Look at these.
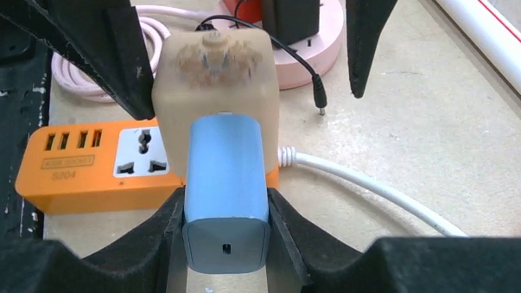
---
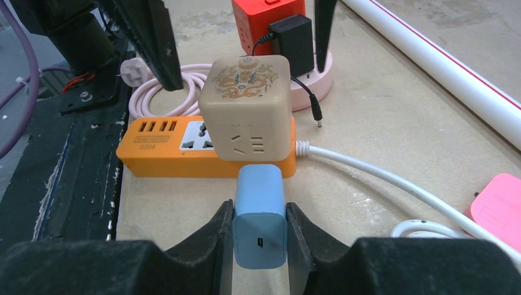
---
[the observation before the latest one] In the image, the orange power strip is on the left.
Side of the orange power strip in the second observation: left.
